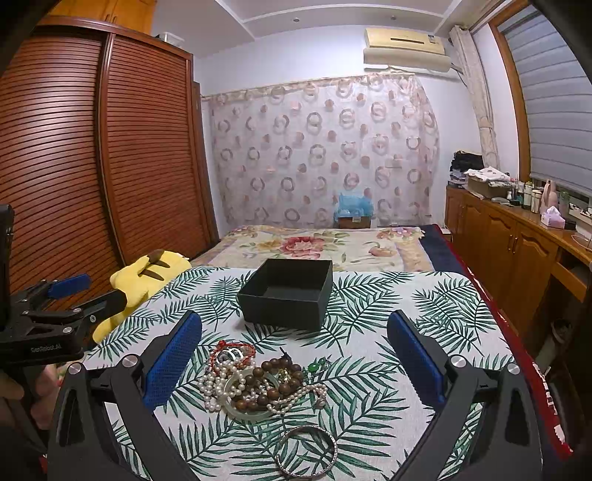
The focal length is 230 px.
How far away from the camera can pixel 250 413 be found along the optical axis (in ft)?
0.66

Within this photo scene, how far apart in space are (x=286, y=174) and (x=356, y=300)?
1.99 m

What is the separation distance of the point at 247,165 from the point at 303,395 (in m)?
2.29

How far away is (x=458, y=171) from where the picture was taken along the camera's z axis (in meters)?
1.64

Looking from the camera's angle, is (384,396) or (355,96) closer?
(384,396)

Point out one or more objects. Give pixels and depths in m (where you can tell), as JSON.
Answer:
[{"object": "leaf-print cloth", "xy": [364, 343], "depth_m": 0.287}, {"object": "slatted wardrobe", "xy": [93, 167]}, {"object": "floral cover", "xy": [326, 244], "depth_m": 1.353}, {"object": "silver bangle", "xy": [306, 450]}]

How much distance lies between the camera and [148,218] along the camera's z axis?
37.88 inches

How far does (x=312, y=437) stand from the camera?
0.17 metres

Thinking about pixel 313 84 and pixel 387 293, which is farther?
pixel 313 84

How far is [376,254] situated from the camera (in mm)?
1157

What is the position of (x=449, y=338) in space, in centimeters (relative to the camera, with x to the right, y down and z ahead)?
(22.2, 12.7, 25.4)

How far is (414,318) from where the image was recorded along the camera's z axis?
310mm

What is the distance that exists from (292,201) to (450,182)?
5.393 ft

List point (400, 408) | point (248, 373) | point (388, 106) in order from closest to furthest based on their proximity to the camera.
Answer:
point (400, 408) → point (248, 373) → point (388, 106)

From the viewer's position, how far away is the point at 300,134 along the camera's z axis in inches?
78.80

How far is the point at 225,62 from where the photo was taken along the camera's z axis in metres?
1.80

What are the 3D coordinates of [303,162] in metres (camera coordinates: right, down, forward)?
(0.083, -0.848, 2.102)

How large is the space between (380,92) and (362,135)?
498mm
